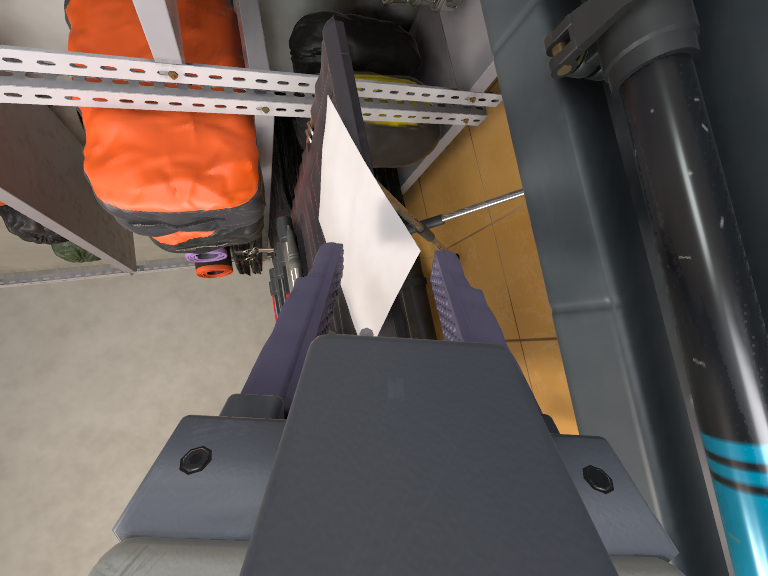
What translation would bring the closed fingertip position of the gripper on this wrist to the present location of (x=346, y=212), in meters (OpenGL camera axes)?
(-0.027, 0.037, -0.054)

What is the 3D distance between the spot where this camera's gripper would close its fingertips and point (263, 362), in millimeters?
93

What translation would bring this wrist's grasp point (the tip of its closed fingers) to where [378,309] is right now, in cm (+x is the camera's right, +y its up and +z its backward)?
(-0.5, -2.6, -2.3)

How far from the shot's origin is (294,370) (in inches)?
3.44

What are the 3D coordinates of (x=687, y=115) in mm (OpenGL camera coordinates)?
(88, 50, -96)

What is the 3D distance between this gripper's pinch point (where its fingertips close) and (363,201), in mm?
45

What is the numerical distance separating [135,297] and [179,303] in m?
0.28

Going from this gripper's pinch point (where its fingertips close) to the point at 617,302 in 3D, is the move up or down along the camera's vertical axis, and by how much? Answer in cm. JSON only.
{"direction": "down", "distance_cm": 1.9}

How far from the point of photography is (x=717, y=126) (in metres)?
0.10

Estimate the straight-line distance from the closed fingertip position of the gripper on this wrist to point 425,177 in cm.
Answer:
102.1

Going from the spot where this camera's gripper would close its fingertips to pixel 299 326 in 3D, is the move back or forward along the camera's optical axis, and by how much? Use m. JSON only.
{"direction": "back", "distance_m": 0.066}

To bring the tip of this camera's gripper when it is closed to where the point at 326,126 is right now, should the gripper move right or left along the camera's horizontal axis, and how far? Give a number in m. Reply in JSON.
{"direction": "left", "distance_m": 0.043}

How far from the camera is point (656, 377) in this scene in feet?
0.41

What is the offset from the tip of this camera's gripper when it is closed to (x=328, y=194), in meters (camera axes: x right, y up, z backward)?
(-0.045, 0.060, -0.090)

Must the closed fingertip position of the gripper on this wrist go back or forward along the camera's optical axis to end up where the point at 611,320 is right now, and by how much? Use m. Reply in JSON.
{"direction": "back", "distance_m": 0.040}

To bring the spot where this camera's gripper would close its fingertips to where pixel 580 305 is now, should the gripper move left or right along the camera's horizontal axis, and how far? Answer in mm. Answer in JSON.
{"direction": "right", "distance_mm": 81}

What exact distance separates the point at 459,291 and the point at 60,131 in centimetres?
143.3

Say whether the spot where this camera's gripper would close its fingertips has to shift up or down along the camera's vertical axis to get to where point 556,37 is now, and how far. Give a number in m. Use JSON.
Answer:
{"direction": "up", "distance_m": 0.076}

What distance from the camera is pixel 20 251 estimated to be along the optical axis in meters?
1.91

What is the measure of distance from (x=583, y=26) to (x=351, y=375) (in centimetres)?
13.7
